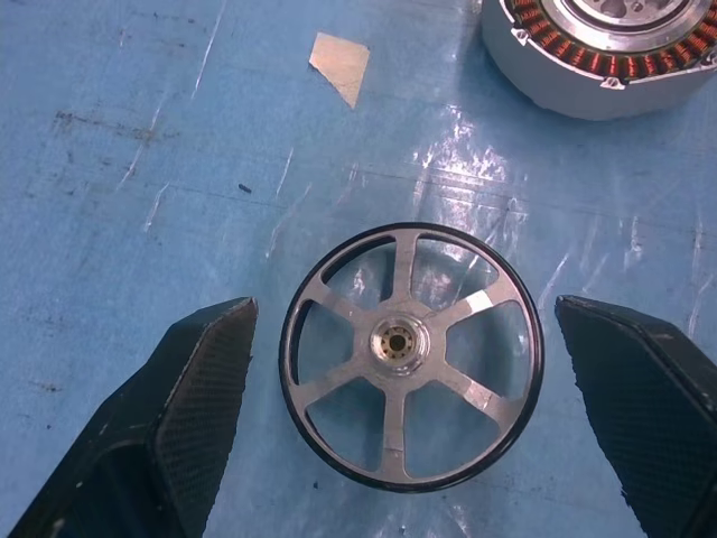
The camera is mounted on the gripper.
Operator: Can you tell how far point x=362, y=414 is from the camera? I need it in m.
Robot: approximately 0.153 metres
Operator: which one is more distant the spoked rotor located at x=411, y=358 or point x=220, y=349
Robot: the spoked rotor located at x=411, y=358
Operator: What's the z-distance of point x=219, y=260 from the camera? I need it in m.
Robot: approximately 0.172 metres
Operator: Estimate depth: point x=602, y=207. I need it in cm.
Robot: approximately 16.8 centimetres
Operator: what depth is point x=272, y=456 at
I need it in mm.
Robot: approximately 150 millimetres
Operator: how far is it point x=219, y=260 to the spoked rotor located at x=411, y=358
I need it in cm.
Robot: approximately 8.7 centimetres
